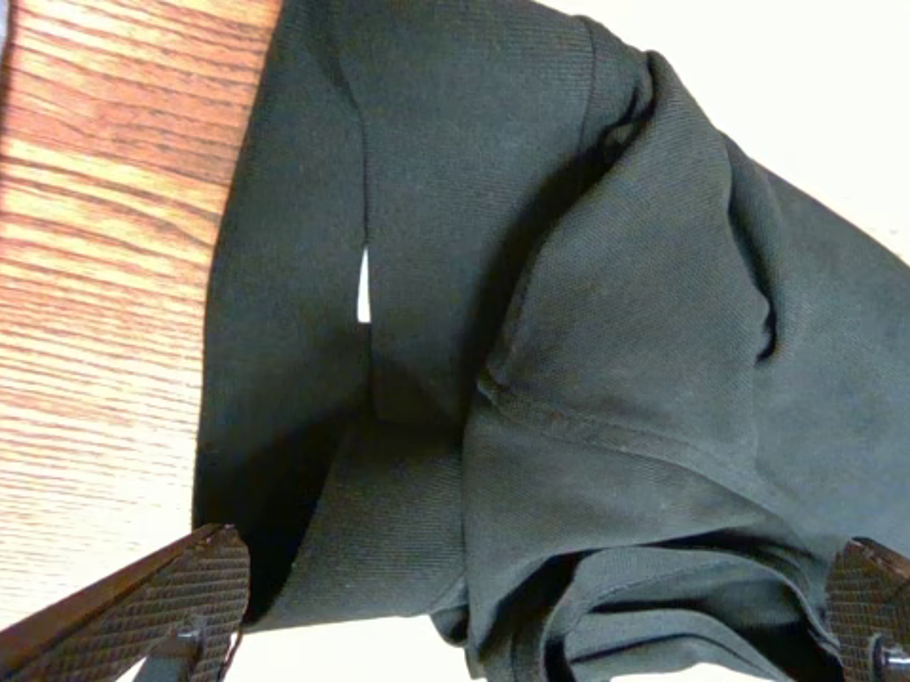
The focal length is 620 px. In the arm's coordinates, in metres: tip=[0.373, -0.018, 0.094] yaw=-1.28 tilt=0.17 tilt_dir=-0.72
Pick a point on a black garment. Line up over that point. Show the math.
Black garment: at (660, 391)
Going straight down, the gripper lands at: (501, 379)
Gap right in the picture ≈ 0.041 m
Gap up in the picture ≈ -0.003 m
Picture right, in the arm's axes = (cos(yaw), sin(yaw)) = (cos(-1.28), sin(-1.28)) = (0.287, -0.958)
Picture up, in the arm's axes = (-sin(yaw), cos(yaw)) = (0.958, 0.287)
Move = gap right × picture right + gap up × picture up = 0.041 × (0.287, -0.958) + (-0.003) × (0.958, 0.287) = (0.009, -0.040) m
New position = tip + move = (0.373, -0.018) + (0.009, -0.040) = (0.382, -0.058) m
Distance to move = √(0.009² + (-0.040)²) = 0.041 m
Lined up already (within 0.02 m)? 0.041 ≥ 0.02, so no
